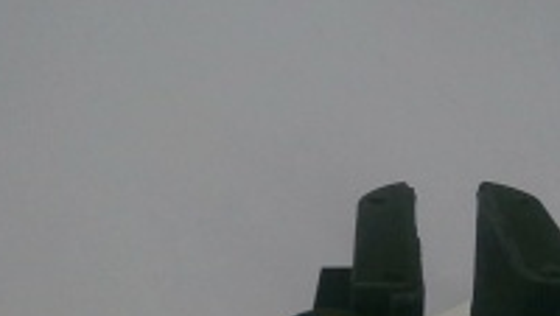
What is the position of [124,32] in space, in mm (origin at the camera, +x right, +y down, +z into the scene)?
(-72, -60, 311)

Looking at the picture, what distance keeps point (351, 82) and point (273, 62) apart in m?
0.04

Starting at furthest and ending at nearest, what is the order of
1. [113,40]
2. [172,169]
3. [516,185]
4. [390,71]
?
[113,40] > [390,71] > [172,169] > [516,185]

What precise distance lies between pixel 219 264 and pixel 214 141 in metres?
0.06

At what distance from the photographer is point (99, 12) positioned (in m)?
0.32

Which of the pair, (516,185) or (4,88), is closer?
(516,185)

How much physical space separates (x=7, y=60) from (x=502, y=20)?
0.23 metres

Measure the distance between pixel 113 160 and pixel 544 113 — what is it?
18.1 centimetres

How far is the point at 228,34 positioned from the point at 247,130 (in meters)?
0.06

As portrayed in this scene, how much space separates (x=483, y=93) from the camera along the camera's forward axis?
26.1cm

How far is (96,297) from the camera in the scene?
216 mm

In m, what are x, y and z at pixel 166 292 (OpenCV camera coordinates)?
(-0.038, 0.046, 0.215)

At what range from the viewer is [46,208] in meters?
0.24

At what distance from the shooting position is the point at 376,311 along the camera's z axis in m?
0.07

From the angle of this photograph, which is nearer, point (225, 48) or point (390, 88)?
point (390, 88)

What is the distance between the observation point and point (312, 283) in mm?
210

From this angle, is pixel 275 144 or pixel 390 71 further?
pixel 390 71

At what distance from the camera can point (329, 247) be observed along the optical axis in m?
0.22

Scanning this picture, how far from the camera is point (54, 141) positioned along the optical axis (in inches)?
10.53

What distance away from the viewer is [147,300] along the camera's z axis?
213 millimetres

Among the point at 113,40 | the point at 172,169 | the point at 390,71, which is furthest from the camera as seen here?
the point at 113,40

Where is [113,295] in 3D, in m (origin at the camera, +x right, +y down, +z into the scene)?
(-0.056, 0.047, 0.216)

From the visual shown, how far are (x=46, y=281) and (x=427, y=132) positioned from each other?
0.15m
